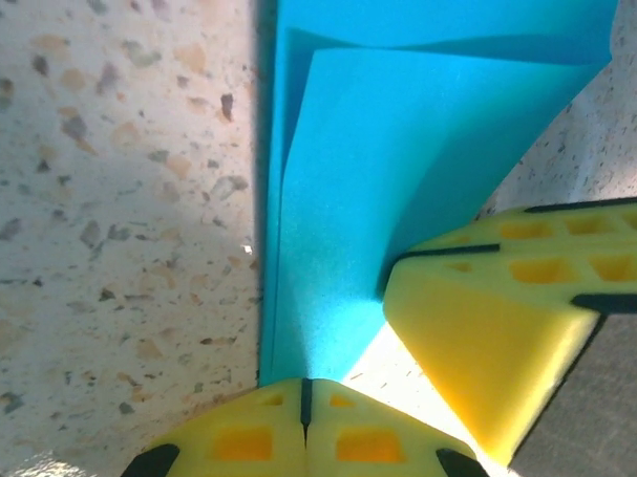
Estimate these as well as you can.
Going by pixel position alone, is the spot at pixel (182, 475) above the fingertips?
no
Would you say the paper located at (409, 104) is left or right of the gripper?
right
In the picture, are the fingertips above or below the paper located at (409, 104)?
below
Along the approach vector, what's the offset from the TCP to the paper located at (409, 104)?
1.2 centimeters
